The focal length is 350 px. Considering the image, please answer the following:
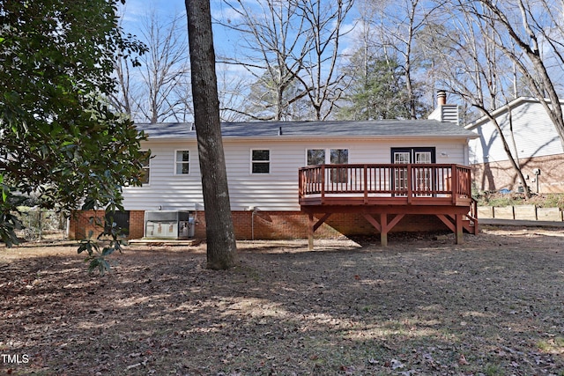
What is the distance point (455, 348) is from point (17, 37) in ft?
18.2

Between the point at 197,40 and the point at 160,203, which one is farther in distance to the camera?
the point at 160,203

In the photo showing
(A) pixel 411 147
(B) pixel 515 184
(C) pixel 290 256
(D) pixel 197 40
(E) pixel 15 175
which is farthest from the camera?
(B) pixel 515 184

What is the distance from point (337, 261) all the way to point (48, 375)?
18.4ft

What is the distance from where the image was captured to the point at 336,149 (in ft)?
37.6

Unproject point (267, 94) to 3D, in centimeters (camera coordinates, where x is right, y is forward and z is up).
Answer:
(-95, 2294, 608)

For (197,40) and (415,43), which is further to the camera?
(415,43)

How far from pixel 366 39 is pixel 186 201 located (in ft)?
65.1

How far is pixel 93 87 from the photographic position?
5.46 m

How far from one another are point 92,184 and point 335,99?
69.6 feet

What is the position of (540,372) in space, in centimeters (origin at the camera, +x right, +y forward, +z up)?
(218, 297, -155)

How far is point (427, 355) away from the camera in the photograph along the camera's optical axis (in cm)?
330

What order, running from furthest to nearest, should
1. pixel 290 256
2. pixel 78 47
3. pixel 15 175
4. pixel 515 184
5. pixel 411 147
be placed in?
pixel 515 184 → pixel 411 147 → pixel 290 256 → pixel 78 47 → pixel 15 175

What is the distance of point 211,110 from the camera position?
6336mm

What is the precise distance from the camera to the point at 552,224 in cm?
1270

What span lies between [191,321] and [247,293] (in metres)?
1.11

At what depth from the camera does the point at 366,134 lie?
440 inches

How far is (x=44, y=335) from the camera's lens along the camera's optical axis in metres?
3.87

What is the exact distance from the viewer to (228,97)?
24141 mm

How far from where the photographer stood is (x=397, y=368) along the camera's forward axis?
10.1 feet

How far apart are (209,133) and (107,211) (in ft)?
11.9

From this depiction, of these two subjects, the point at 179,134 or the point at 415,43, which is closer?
the point at 179,134

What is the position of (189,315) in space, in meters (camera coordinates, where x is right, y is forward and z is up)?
(-1.15, 4.39, -1.59)
